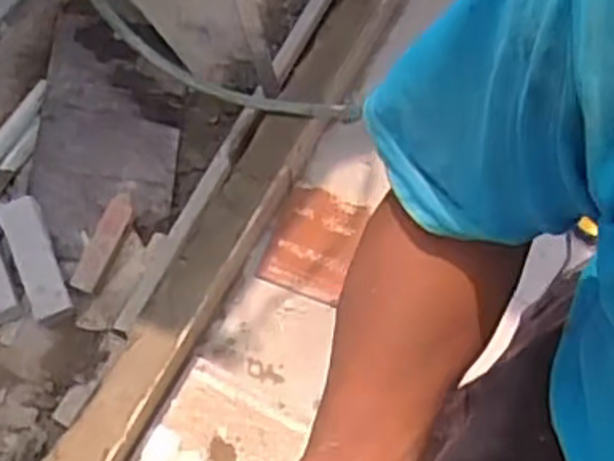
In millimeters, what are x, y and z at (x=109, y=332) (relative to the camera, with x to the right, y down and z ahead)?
(-314, 162, 1445)

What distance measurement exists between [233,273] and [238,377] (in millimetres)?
158

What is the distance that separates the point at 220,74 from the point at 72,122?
271 mm

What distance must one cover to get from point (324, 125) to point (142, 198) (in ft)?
1.038

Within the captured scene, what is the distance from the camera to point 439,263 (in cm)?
47.0

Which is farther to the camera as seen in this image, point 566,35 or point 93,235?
point 93,235

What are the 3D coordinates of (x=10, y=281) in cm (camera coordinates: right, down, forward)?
(-46.0, 7.9, 140.9)

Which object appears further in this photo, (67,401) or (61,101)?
(61,101)

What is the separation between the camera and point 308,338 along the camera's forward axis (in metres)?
1.385

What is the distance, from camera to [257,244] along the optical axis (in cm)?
141.9

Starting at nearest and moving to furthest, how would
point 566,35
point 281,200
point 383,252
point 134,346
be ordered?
1. point 566,35
2. point 383,252
3. point 134,346
4. point 281,200

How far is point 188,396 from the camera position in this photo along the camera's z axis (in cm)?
134.5

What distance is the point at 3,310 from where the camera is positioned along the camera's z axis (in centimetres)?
140.4

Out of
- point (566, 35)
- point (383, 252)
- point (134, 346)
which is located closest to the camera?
point (566, 35)

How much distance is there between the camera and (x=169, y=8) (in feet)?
4.991

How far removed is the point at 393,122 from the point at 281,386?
3.269 feet

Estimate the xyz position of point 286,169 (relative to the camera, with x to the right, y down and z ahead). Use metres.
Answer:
(-0.033, -0.095, 1.429)

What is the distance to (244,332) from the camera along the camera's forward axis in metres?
1.397

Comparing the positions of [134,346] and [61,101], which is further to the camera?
[61,101]

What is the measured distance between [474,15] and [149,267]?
3.912ft

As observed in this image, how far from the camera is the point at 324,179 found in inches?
58.72

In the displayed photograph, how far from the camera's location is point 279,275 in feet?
4.635

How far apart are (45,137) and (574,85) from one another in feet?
4.513
